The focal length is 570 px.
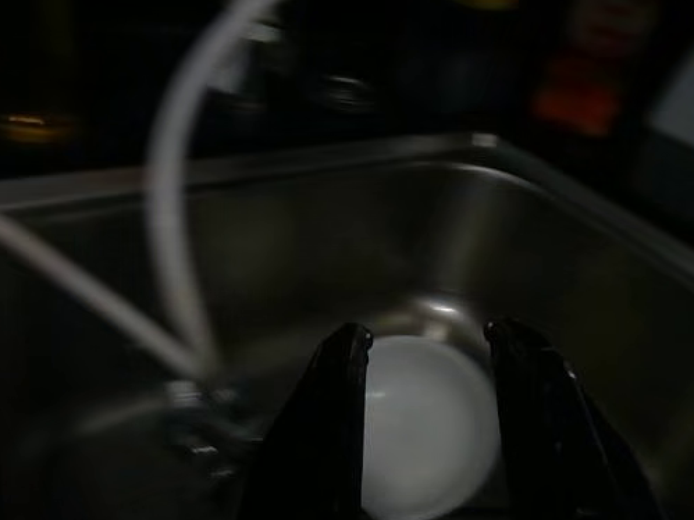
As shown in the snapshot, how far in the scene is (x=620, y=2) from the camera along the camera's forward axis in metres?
0.529

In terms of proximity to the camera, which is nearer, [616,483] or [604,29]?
[616,483]

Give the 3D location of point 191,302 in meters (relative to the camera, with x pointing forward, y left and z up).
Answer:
(0.278, 0.074, -0.020)

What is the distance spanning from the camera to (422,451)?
47.6 centimetres

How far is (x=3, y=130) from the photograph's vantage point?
1.247 ft

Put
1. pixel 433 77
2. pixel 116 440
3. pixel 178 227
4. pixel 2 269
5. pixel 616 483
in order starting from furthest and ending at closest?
pixel 433 77 → pixel 116 440 → pixel 2 269 → pixel 178 227 → pixel 616 483

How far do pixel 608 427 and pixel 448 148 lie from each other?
51.1 cm

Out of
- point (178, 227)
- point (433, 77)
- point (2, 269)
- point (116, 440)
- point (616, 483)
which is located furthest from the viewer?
point (433, 77)

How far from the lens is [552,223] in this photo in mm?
536

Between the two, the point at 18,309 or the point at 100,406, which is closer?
the point at 18,309

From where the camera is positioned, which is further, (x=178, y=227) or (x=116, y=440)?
(x=116, y=440)

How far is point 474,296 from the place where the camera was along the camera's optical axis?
1.971 feet

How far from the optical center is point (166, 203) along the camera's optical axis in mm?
274

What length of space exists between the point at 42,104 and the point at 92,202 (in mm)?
69

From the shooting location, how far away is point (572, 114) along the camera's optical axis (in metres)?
0.587

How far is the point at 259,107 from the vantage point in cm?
48.2

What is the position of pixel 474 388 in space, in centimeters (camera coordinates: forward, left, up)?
(46.6, -10.6, -10.7)

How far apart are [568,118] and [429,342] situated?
0.955ft

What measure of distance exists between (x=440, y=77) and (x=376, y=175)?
0.140m

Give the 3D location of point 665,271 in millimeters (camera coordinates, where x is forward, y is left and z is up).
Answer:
(462, -269, -10)

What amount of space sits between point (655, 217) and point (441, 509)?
0.309 metres

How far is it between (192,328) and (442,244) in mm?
358

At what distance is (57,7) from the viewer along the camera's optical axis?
1.147 feet
